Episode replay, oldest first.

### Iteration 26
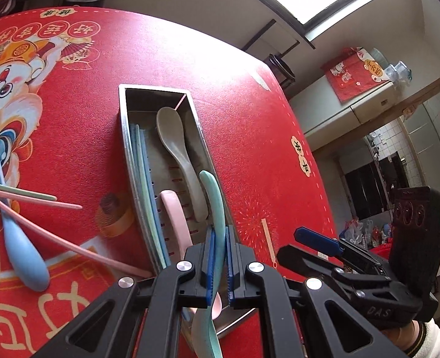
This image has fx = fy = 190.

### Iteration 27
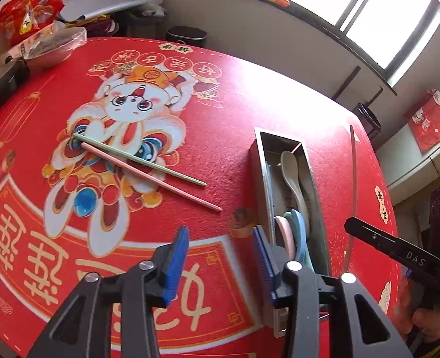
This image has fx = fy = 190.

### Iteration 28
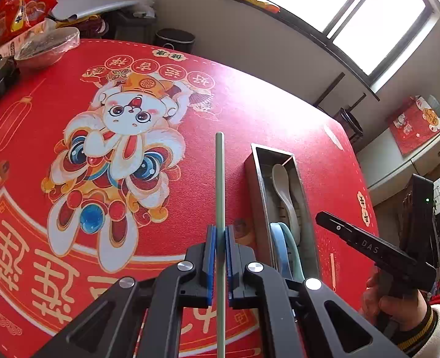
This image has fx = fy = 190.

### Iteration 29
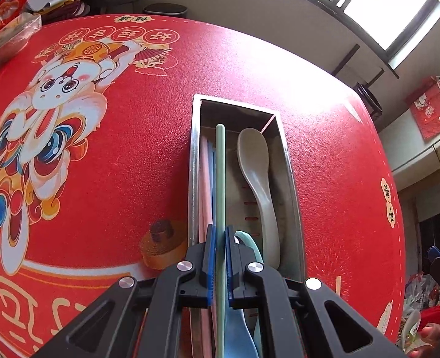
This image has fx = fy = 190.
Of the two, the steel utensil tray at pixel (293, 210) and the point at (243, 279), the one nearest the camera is the point at (243, 279).
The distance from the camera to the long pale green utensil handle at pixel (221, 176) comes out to 131 millimetres.
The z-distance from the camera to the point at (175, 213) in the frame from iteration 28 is 245 millimetres.
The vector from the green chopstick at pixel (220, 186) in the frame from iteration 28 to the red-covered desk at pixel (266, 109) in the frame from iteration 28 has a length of 401 millimetres.
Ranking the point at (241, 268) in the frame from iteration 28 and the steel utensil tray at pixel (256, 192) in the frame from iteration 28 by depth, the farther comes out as the steel utensil tray at pixel (256, 192) in the frame from iteration 28.
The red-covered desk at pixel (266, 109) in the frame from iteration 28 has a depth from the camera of 463 millimetres.
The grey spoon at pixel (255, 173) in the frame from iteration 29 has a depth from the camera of 190 millimetres.
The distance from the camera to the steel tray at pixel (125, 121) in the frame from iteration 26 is 165 millimetres.
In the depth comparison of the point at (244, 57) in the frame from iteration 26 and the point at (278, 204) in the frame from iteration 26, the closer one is the point at (278, 204) in the frame from iteration 26.
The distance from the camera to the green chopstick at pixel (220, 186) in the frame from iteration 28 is 131 millimetres.
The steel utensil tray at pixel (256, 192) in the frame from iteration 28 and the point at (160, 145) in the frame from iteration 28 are 167 millimetres apart.
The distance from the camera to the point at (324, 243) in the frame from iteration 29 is 197 millimetres.
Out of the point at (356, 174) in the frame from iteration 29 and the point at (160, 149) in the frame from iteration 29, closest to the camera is the point at (160, 149) in the frame from iteration 29.
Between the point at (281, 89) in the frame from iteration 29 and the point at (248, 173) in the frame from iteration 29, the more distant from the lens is the point at (281, 89) in the frame from iteration 29.
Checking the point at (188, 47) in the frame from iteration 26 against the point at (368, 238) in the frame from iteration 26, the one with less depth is the point at (188, 47) in the frame from iteration 26.
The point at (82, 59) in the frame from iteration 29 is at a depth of 206 millimetres.
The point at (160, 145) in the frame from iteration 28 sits 288 millimetres from the camera.
